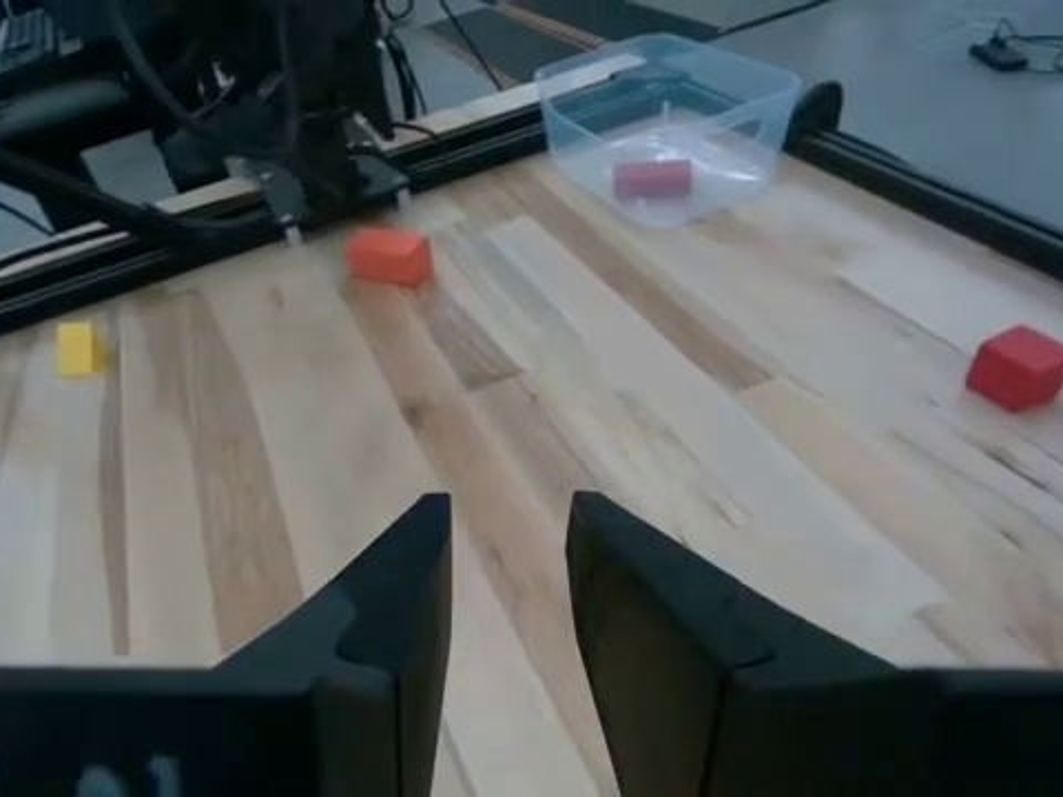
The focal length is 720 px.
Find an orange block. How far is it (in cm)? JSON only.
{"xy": [386, 257], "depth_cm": 55.5}
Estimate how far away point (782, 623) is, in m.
0.066
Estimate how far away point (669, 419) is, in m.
0.410
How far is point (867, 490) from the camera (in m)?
0.352
